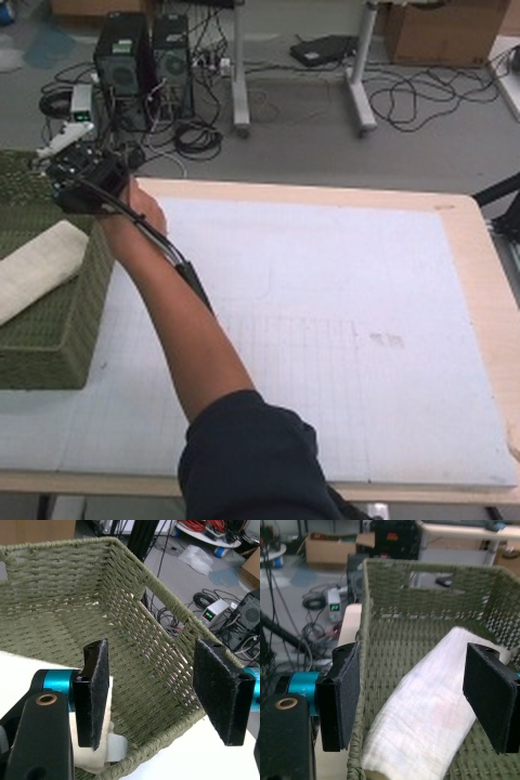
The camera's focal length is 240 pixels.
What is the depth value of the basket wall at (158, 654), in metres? It's about 0.323 m away.
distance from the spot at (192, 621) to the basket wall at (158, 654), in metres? My estimate is 0.079 m.
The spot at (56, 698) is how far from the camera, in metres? That's 0.068 m.
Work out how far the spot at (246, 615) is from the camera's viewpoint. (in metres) Roughly 1.377 m from the viewpoint.
